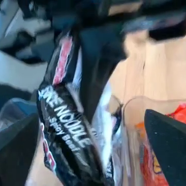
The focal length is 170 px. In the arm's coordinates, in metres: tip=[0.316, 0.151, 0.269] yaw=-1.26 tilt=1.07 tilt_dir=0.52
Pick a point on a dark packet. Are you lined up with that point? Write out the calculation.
Dark packet: at (69, 128)
Spot straight below the gripper: (89, 122)
Error right in the image ≈ -0.014 m
Error up in the image ≈ -0.003 m
Image right, in the arm's axes = (cos(yaw), sin(yaw)) = (cos(-1.26), sin(-1.26)) = (0.306, -0.952)
Image up, in the arm's axes = (-sin(yaw), cos(yaw)) = (0.952, 0.306)
Move = error right * image right + error up * image up = -0.014 * (0.306, -0.952) + (-0.003) * (0.952, 0.306) = (-0.007, 0.012) m
Target = tip + move = (0.316, 0.151) + (-0.007, 0.012) = (0.309, 0.163) m
Length of the move = sqrt((-0.007)^2 + 0.012^2) = 0.014 m
Lined up (within 0.02 m)? 0.014 < 0.02, so yes
